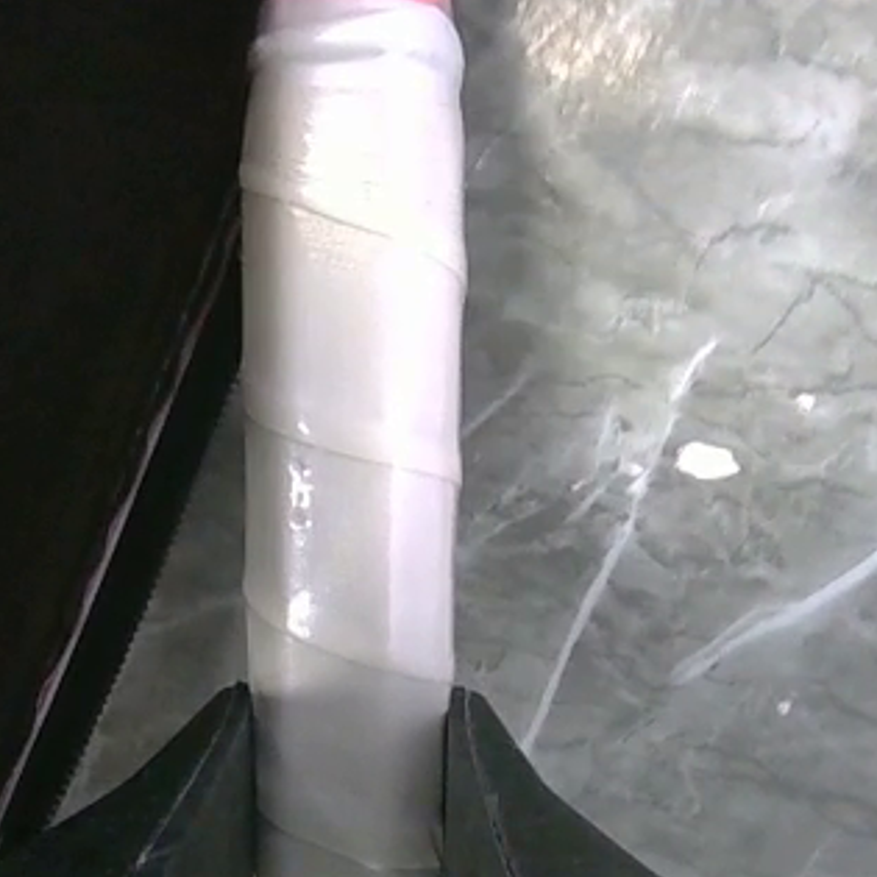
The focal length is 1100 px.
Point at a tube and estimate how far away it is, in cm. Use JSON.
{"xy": [354, 123], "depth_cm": 11.5}
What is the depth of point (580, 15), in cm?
14.7
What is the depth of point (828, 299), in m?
0.147
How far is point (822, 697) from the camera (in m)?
0.159
